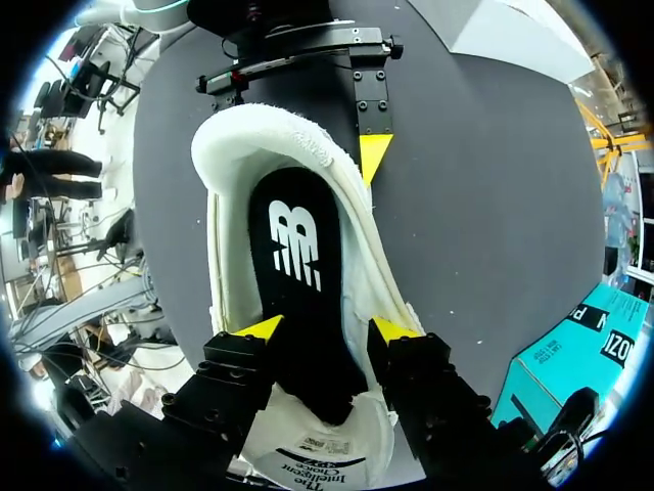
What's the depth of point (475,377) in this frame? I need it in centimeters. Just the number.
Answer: 17.4
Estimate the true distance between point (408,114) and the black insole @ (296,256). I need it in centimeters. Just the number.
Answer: 14.7
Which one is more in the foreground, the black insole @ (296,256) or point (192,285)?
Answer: black insole @ (296,256)
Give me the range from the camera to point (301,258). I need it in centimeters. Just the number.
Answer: 12.9
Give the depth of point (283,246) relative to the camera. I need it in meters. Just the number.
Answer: 0.131
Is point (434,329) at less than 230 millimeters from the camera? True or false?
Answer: true
